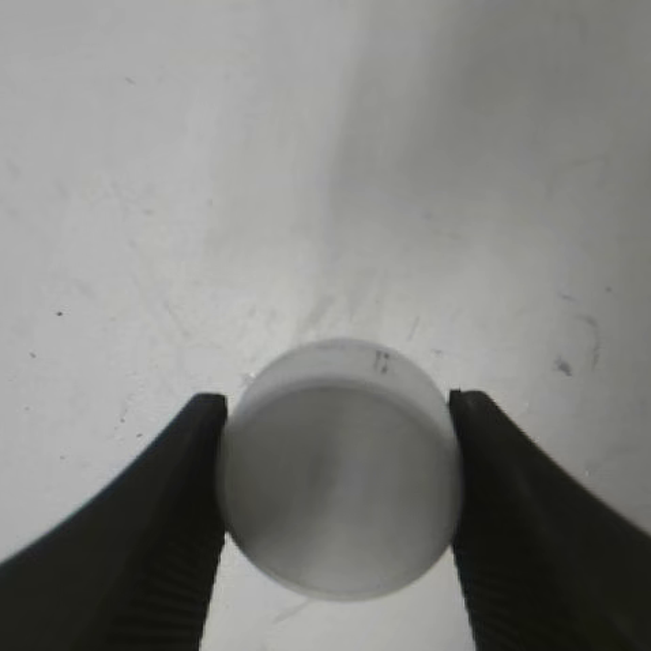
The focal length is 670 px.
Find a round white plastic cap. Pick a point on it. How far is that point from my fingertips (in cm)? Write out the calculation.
Where the fingertips would meet: at (340, 442), depth ≈ 12.1 cm
Round white plastic cap: at (341, 470), depth ≈ 10.3 cm
Ahead = object depth - fingertip depth = 10.3 - 12.1 = -1.8 cm
Right of the fingertips ≈ 0.0 cm
Down from the fingertips ≈ 0.0 cm
Straight-line distance = sqrt(ahead^2 + right^2 + down^2) = sqrt((-1.8)^2 + 0.0^2 + 0.0^2) = 1.8 cm
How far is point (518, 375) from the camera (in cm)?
18.8
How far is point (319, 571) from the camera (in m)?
0.108
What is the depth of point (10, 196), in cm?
19.5
